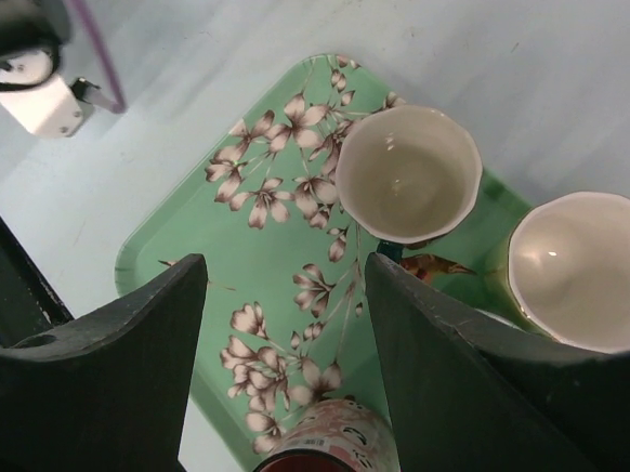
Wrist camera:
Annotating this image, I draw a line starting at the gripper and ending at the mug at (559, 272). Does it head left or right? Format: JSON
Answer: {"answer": "right"}
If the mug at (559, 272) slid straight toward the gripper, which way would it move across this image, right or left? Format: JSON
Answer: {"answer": "left"}
